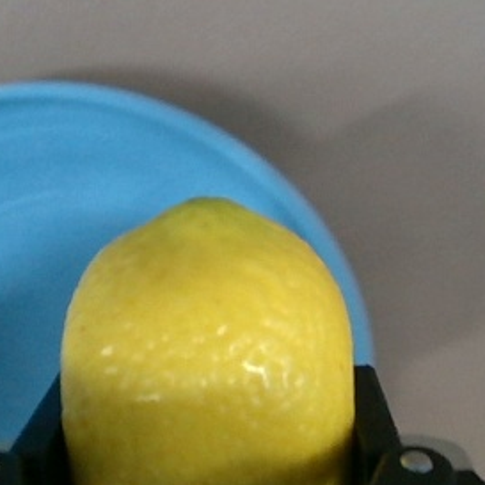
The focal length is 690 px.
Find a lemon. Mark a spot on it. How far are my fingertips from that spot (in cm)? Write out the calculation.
Where the fingertips would meet: at (218, 393), depth ~ 16.4 cm
Lemon: at (210, 349), depth ~ 12.2 cm
Forward = object depth - fingertip depth = 12.2 - 16.4 = -4.2 cm
Right of the fingertips ~ 0.1 cm
Down from the fingertips ~ -2.3 cm
Straight-line distance = sqrt(forward**2 + right**2 + down**2) = sqrt((-4.2)**2 + 0.1**2 + (-2.3)**2) = 4.8 cm
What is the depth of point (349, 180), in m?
0.227
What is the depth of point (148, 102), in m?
0.209
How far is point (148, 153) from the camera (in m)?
0.213
